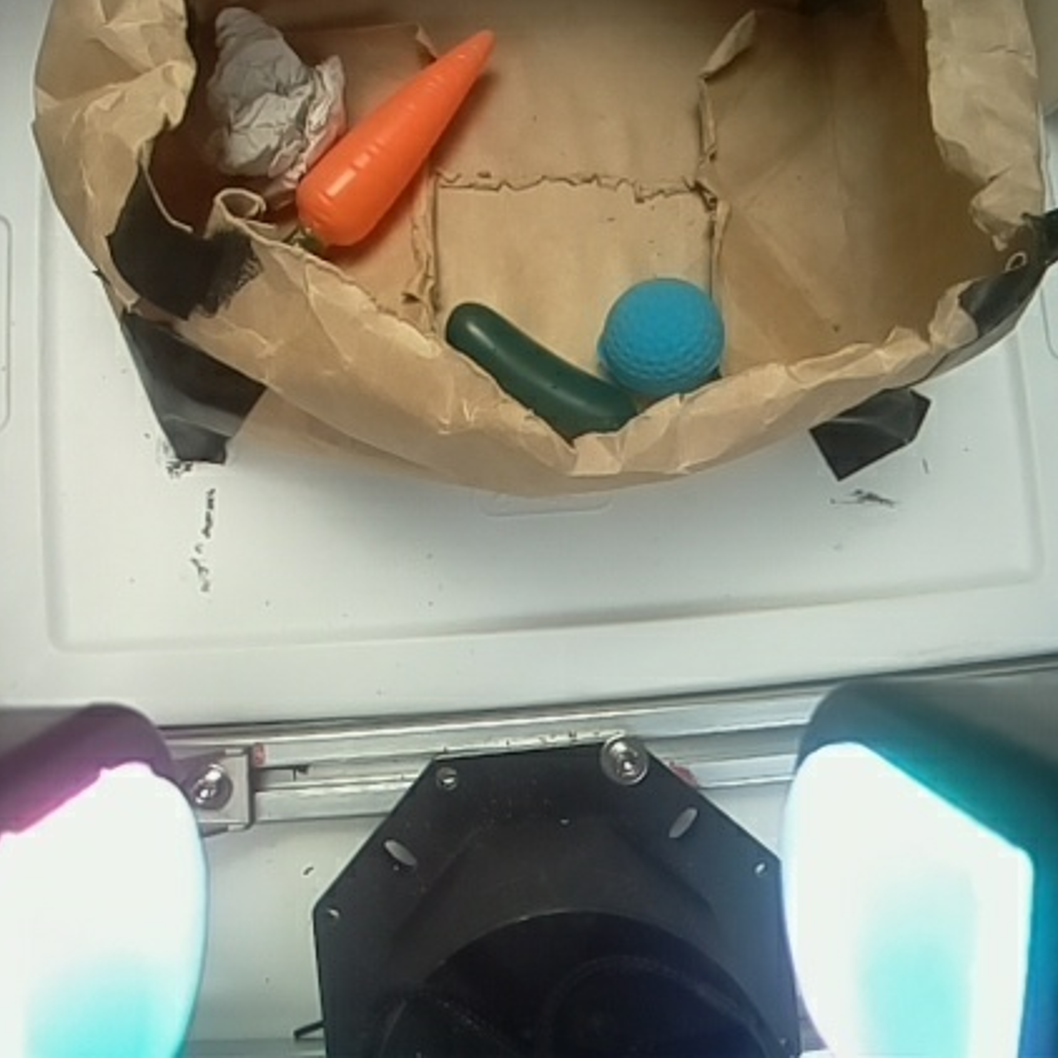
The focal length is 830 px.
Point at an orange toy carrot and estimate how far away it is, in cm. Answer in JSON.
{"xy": [359, 179], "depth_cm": 28.2}
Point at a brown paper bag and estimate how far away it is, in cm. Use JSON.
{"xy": [828, 161], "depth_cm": 29.2}
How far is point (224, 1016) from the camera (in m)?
0.28
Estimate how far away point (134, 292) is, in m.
0.18
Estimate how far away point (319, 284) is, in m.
0.17
